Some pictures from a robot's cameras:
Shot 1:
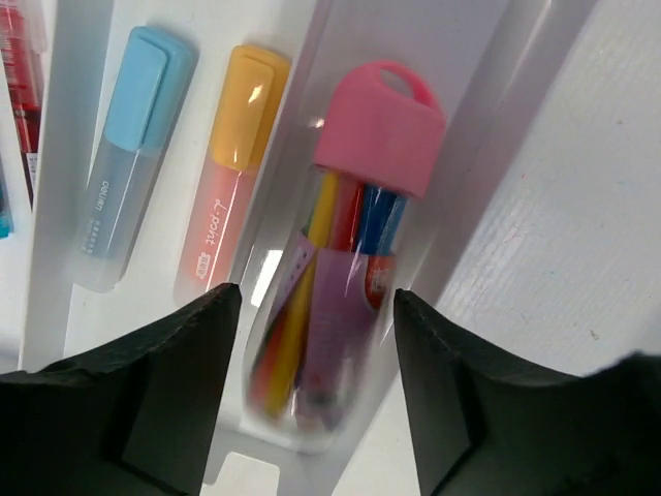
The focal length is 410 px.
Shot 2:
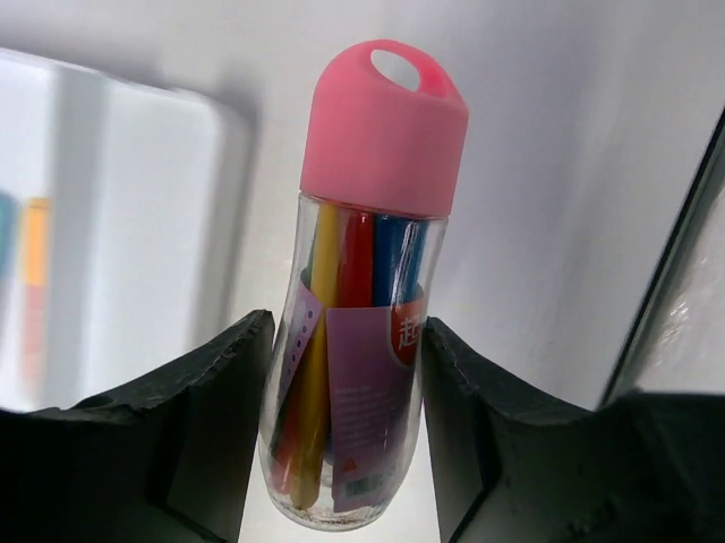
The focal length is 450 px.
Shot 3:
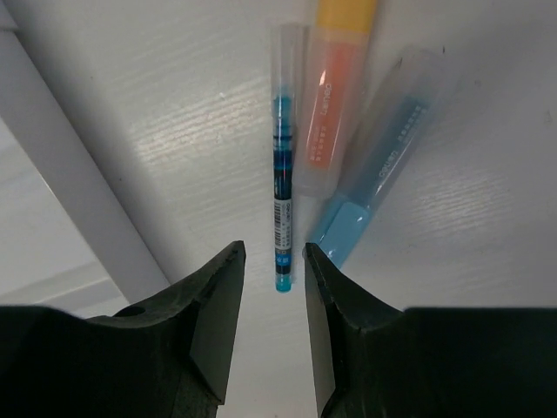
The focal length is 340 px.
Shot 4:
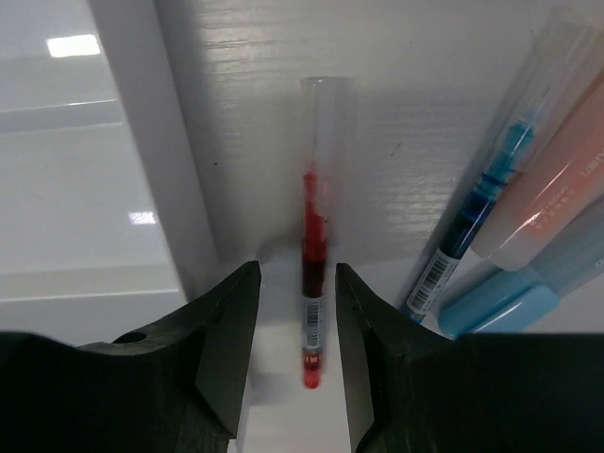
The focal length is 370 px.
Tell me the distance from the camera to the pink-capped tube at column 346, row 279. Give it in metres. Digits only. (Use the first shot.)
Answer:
0.137
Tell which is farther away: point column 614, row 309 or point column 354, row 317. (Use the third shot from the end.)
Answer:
point column 614, row 309
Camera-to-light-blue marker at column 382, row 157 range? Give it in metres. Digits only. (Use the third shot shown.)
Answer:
0.165
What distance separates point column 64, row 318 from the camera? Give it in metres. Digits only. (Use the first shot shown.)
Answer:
0.210
